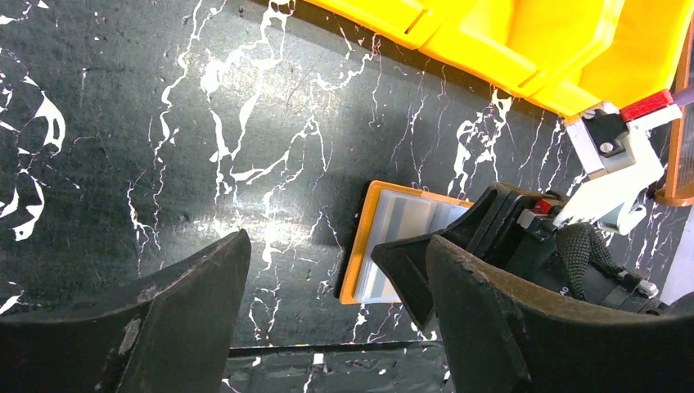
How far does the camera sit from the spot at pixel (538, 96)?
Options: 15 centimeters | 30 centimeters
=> 30 centimeters
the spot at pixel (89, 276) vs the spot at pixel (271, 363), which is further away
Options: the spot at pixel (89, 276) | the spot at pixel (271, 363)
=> the spot at pixel (271, 363)
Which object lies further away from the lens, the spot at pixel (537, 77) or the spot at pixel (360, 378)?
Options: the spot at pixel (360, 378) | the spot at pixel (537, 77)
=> the spot at pixel (360, 378)
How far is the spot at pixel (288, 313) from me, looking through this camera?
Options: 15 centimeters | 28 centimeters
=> 28 centimeters
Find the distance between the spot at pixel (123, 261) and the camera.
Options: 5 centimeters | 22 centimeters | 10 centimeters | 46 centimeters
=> 22 centimeters
